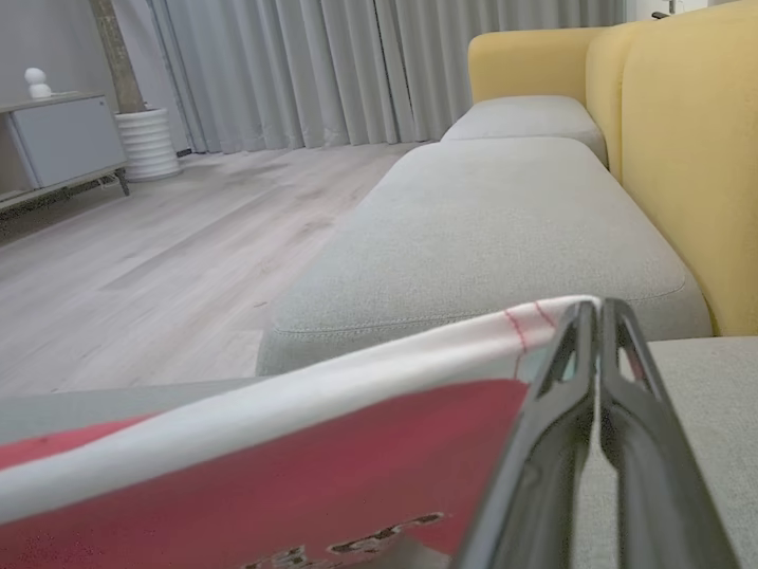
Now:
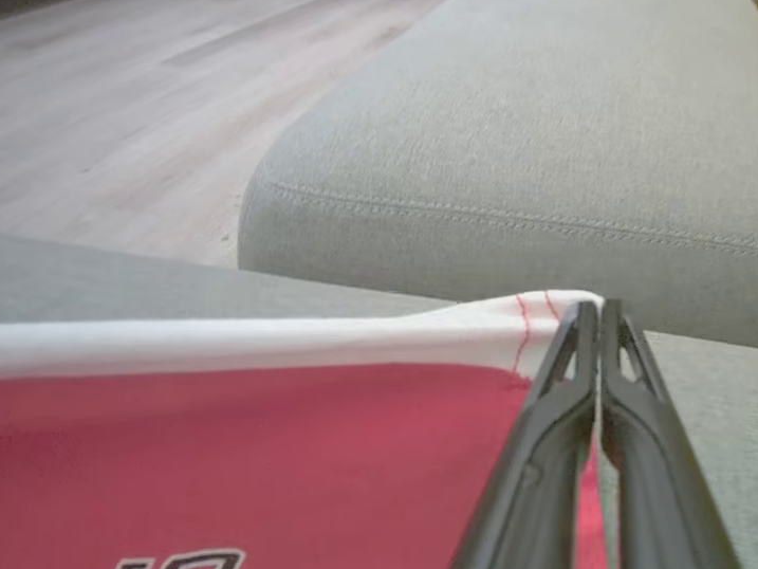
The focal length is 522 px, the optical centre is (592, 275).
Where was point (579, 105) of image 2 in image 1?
[476, 246]
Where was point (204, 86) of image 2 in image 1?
[147, 301]
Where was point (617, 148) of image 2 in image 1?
[504, 265]
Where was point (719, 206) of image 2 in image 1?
[570, 285]
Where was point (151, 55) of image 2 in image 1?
[88, 285]
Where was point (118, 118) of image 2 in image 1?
[73, 342]
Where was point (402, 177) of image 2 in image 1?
[372, 309]
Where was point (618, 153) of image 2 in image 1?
[505, 268]
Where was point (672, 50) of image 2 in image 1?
[534, 201]
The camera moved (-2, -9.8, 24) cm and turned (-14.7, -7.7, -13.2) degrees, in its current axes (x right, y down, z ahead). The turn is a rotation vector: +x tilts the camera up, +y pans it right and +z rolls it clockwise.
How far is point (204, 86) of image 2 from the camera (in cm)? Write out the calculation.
Same point in image 1: (147, 301)
Lens distortion: too large to triangulate
Depth ~ 127.7 cm
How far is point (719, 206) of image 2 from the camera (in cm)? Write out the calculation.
Same point in image 1: (570, 285)
Lens distortion: small
Without the rotation = (570, 285) rotated by (14.7, 7.7, 13.2) degrees = (655, 152)
Parallax in x = 655 - 719 = -64 px
Pixels from centre = 655 - 592 = 63 px
Depth = (focal length * move right - pixels from centre * move ahead) / parallax = (522 * (-2) - 63 * 24) / (-64) = (-1044 - 1512) / (-64) = -2556 / (-64) = 39.9 cm
